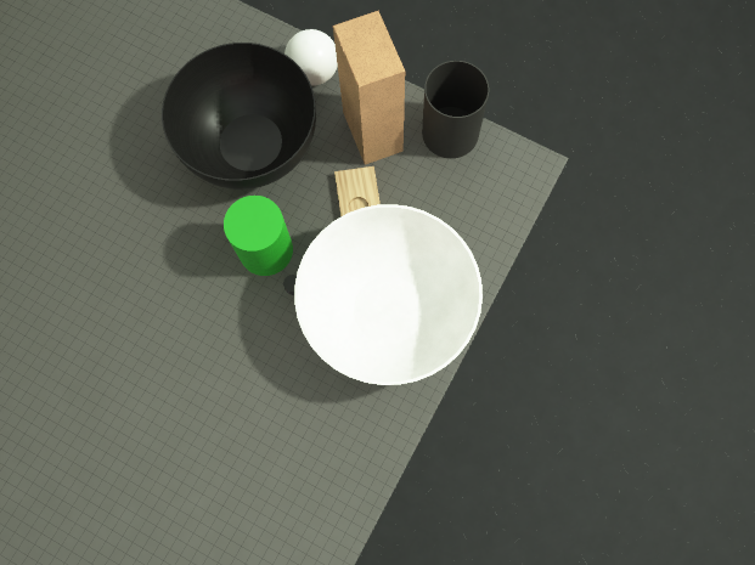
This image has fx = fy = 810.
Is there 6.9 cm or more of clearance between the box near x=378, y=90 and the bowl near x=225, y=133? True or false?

false

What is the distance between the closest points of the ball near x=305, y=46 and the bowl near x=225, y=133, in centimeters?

1.1 cm

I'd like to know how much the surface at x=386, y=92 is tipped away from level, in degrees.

90 deg

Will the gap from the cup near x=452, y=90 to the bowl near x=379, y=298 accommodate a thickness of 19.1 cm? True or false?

false

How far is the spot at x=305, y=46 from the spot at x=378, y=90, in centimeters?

16.9 cm

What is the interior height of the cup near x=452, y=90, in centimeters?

9.8 cm

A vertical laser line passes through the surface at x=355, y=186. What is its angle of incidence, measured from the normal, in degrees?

0 deg

